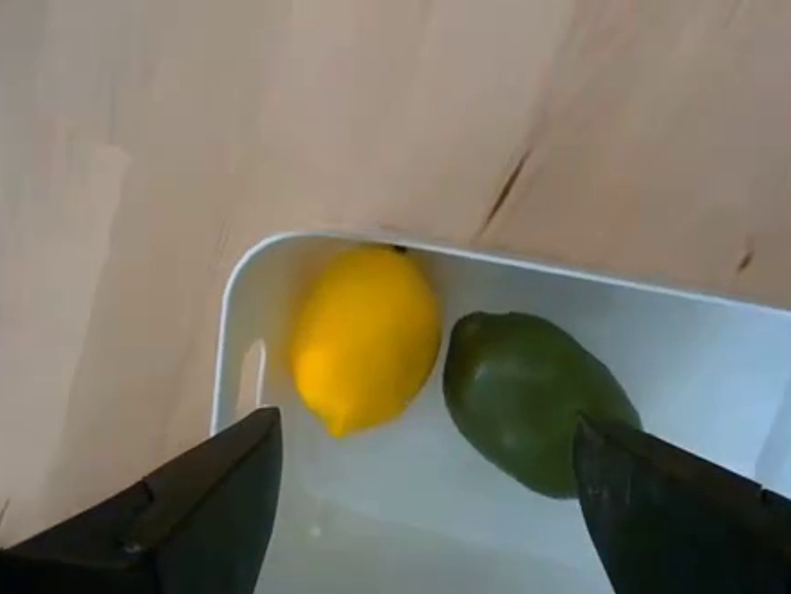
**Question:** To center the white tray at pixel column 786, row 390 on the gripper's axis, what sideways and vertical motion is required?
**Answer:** right 5.9 inches / down 1.5 inches

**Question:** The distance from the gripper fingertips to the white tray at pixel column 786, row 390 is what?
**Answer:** about 7.2 inches

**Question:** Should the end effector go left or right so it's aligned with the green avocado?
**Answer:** right

